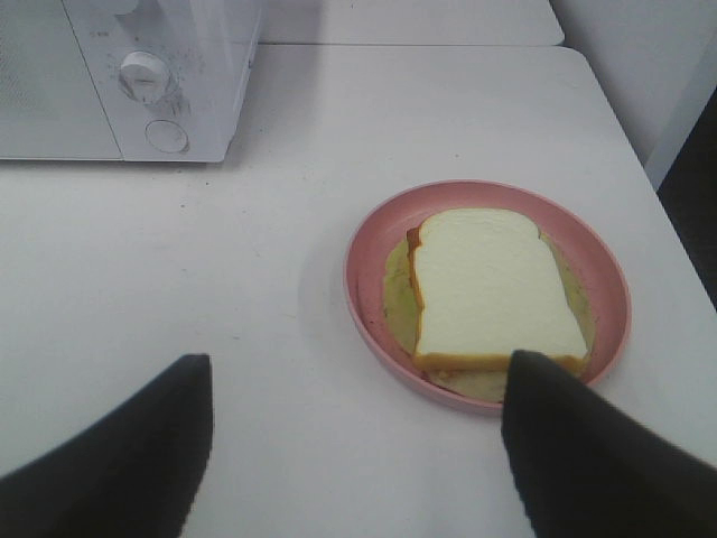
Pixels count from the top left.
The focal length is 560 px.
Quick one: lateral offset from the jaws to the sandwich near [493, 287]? right: 0.098 m
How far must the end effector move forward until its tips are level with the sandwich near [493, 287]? 0.245 m
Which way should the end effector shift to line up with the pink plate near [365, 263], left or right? right
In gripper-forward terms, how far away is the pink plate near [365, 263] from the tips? 0.311 m
